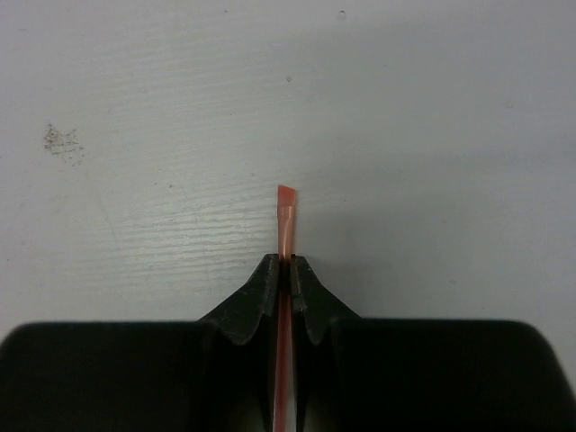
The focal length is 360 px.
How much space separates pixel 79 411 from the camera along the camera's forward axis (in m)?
0.029

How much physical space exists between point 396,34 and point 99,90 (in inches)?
5.37

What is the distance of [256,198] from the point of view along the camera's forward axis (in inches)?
6.05

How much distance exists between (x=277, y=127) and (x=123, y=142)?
6.9 centimetres

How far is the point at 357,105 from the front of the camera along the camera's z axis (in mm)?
156

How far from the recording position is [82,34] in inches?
6.35

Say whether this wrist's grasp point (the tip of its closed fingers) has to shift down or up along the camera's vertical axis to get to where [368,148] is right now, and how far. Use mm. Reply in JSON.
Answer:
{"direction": "up", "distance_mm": 50}

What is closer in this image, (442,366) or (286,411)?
(442,366)

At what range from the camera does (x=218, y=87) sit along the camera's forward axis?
0.158 meters

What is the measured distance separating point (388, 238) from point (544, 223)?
0.221 feet

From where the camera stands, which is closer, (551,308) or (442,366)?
(442,366)

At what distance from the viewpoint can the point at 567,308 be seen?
0.484 ft

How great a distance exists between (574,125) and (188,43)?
17.5 cm

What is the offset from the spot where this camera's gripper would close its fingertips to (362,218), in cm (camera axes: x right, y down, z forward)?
(3.3, -1.9, 0.3)

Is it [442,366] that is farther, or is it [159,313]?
[159,313]

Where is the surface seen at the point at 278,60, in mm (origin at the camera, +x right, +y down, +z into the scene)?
(-3, -69, 158)

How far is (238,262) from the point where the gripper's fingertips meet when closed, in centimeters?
2.0

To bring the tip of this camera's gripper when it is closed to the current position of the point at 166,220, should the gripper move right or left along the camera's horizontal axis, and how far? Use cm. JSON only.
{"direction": "left", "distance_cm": 5.1}

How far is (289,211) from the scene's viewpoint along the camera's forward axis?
153mm

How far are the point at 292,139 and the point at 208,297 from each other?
0.077 metres

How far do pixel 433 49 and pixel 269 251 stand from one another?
11.6cm

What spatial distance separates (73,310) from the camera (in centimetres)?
15.1

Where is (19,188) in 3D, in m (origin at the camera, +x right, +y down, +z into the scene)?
(-0.118, -0.012, 0.156)

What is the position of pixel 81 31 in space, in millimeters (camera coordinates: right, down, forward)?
(-94, -84, 161)

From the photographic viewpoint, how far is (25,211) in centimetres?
15.5
